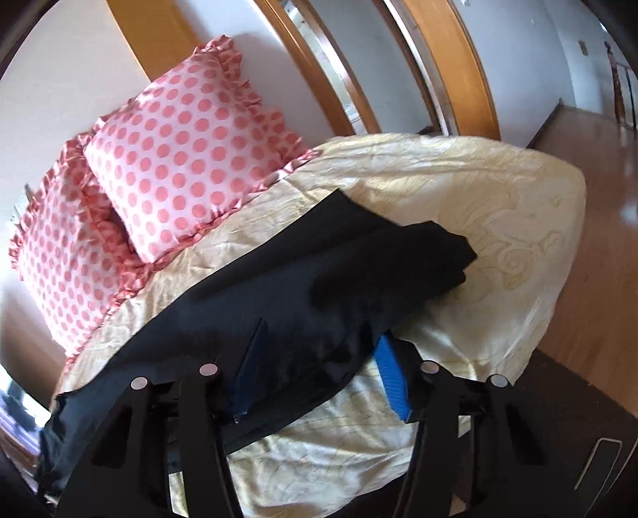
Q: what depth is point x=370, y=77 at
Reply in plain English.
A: It's 1846 mm away.
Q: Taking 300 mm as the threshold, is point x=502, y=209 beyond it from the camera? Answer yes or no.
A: no
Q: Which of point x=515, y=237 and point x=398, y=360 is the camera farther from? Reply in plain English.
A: My answer is point x=515, y=237.
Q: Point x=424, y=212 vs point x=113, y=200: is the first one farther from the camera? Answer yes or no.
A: no
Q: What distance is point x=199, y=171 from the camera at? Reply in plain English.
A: The depth is 392 mm.
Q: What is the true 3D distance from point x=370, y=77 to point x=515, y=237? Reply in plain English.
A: 2478 mm
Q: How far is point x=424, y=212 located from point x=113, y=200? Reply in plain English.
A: 570 mm
